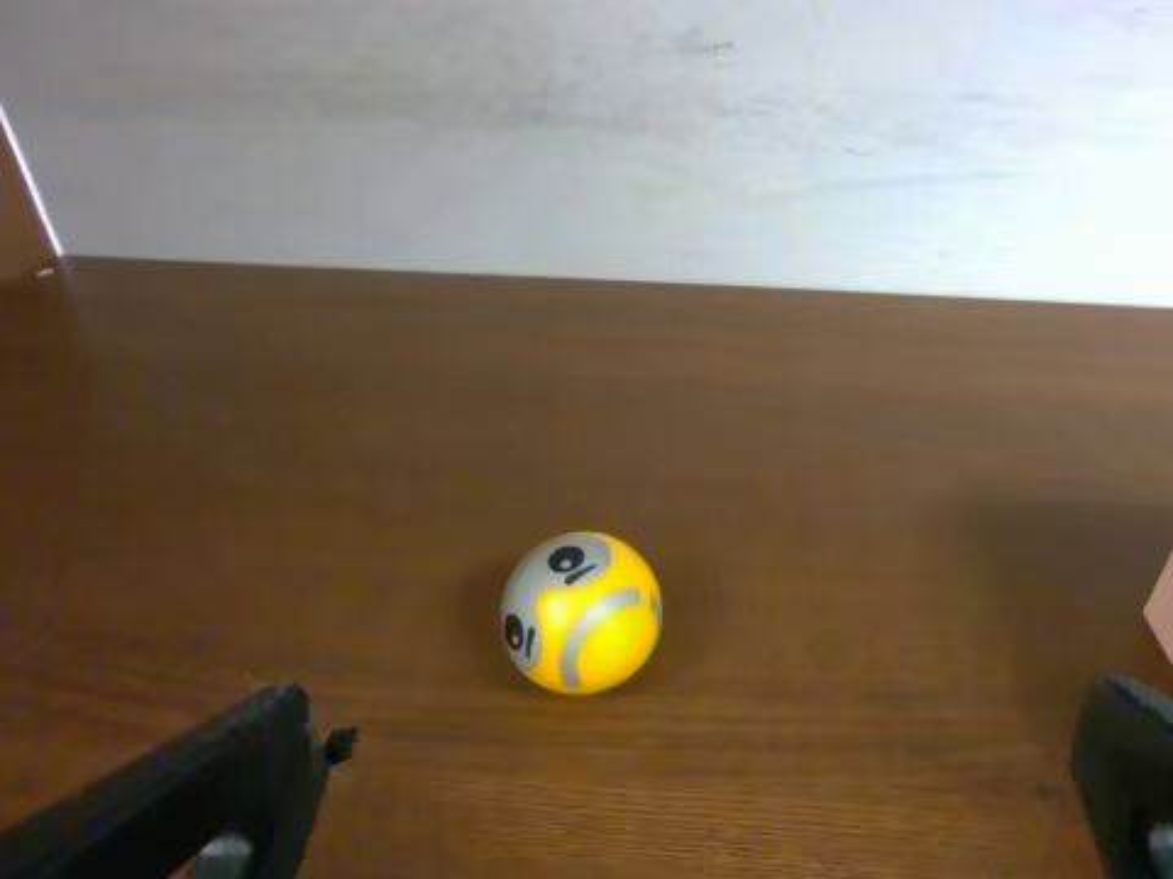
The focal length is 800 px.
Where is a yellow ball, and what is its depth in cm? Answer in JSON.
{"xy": [582, 596], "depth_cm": 26.8}
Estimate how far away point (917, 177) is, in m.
0.571
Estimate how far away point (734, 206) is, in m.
0.590
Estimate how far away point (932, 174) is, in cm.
56.9
